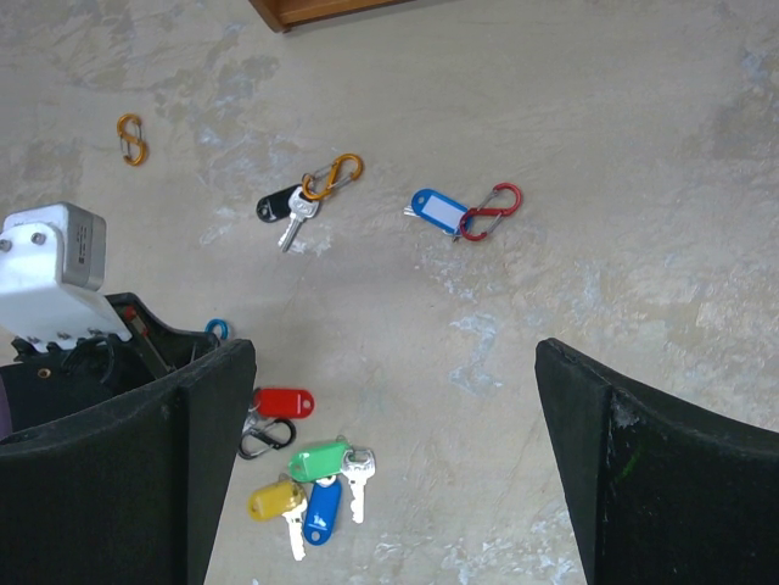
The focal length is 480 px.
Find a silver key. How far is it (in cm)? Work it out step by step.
Location: (358, 468)
Edges: (359, 450), (359, 523)
Apparent span = 523 − 450 = 73 px
Real span ≈ 5.2 cm
Depth = focal length × real span / apparent span = 480 × 5.2 / 73 = 34.2 cm
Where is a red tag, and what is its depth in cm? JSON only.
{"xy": [274, 402], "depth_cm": 36.8}
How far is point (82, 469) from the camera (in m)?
0.069
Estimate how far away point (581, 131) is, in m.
0.338
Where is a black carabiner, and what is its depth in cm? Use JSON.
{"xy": [258, 433], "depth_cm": 37.2}
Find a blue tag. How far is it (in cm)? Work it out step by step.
Location: (325, 499)
Edges: (315, 545), (327, 486)
Apparent span = √((327 − 315)² + (545 − 486)²) = 60 px
Real span ≈ 4.1 cm
Depth = focal length × real span / apparent span = 480 × 4.1 / 60 = 32.8 cm
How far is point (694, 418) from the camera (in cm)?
8.3
